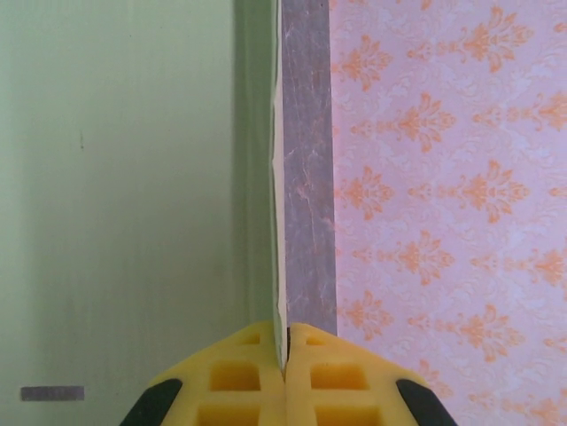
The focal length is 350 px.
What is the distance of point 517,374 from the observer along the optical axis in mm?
337

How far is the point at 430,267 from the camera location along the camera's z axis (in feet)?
1.205

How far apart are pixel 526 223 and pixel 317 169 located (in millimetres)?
205

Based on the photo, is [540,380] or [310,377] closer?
[310,377]

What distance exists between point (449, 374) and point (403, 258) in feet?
0.429

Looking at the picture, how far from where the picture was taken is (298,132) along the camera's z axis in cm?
31.7

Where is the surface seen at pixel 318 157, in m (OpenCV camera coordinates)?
(0.033, -0.054, 0.359)

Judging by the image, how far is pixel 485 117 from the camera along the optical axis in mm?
332

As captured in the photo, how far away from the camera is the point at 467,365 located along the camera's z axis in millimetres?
358

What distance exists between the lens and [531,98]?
315 mm

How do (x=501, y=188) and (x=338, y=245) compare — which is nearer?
(x=501, y=188)

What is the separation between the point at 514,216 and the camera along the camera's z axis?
328 mm

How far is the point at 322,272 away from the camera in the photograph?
373 millimetres

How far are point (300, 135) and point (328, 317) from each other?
20.3cm

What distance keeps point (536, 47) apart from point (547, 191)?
130mm

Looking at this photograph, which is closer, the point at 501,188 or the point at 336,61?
the point at 501,188

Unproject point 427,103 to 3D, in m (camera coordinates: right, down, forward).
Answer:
(0.145, -0.110, 0.355)

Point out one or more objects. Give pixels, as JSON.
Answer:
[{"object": "green panel", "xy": [133, 177]}]
